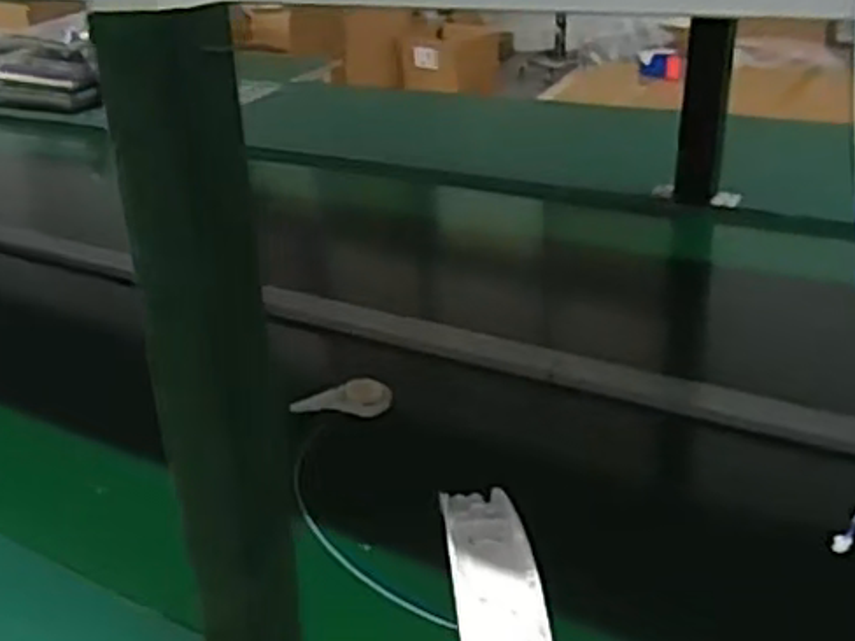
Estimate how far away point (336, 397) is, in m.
0.86
